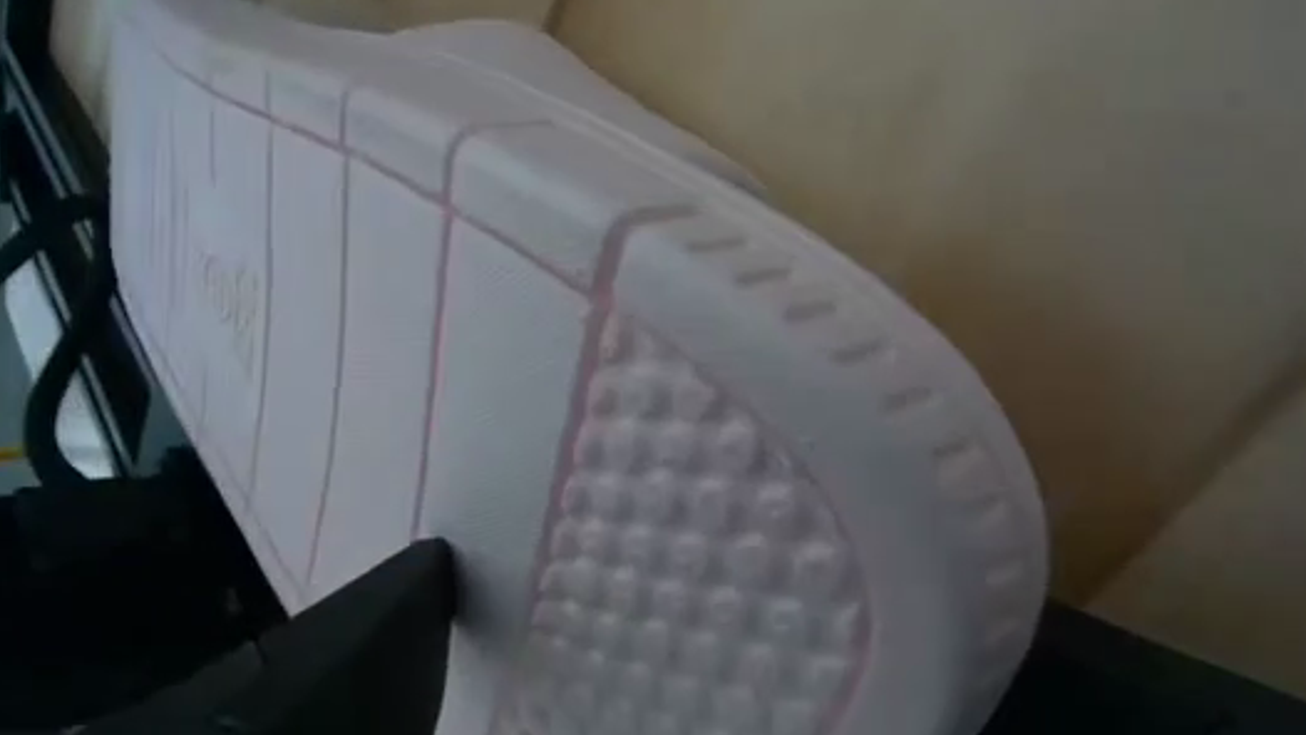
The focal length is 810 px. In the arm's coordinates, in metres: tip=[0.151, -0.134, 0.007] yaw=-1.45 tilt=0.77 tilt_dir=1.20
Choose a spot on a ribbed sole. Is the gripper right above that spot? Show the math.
Ribbed sole: pixel (614, 463)
Where the gripper would land: (668, 585)
Offset right in the image ≈ 0.012 m (as if seen from straight overhead; perspective puts the point's pixel left of the landing spot)
Offset up in the image ≈ 0.018 m
Image right, in the arm's axes = (cos(yaw), sin(yaw)) = (cos(-1.45), sin(-1.45)) = (0.121, -0.993)
Image up, in the arm's axes = (-sin(yaw), cos(yaw)) = (0.993, 0.121)
Move = offset right × image right + offset up × image up = 0.012 × (0.121, -0.993) + 0.018 × (0.993, 0.121) = (0.019, -0.010) m
Target = tip + move = (0.151, -0.134) + (0.019, -0.010) = (0.170, -0.144) m
Distance to move = √(0.019² + (-0.010)²) = 0.021 m
Lined up (within 0.02 m)? 0.021 ≥ 0.02, so no
